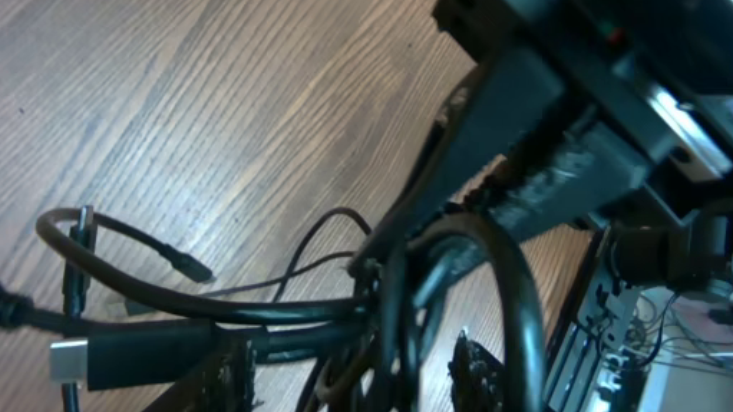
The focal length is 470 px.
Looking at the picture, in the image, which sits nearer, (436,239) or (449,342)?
(436,239)

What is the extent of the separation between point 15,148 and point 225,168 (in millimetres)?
158

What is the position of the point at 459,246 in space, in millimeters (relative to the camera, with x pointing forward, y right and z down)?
(126, 25, 11)

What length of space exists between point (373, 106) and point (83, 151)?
0.863ft

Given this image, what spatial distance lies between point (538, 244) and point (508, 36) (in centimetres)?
44.5

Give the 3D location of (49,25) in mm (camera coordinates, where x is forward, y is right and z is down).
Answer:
(371, -260, -148)

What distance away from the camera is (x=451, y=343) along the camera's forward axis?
1.539 feet

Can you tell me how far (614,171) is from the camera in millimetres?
119

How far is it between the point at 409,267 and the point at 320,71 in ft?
1.198

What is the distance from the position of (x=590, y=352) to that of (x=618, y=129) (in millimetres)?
468

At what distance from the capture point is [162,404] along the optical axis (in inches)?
2.54

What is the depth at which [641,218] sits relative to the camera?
148 millimetres

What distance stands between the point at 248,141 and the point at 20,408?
263mm

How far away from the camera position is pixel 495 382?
74 millimetres

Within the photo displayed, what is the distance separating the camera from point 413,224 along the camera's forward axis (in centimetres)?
13.0

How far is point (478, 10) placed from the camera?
0.422 feet

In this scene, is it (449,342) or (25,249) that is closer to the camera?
(25,249)

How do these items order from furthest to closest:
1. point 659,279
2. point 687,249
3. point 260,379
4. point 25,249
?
point 659,279
point 687,249
point 260,379
point 25,249

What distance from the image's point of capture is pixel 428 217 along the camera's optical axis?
0.425 feet

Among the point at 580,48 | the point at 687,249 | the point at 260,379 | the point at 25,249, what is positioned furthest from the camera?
the point at 687,249

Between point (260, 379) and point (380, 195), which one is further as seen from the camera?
point (380, 195)

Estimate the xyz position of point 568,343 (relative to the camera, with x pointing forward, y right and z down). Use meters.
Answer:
(0.505, 0.217, 0.148)

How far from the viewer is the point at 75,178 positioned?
1.193 feet
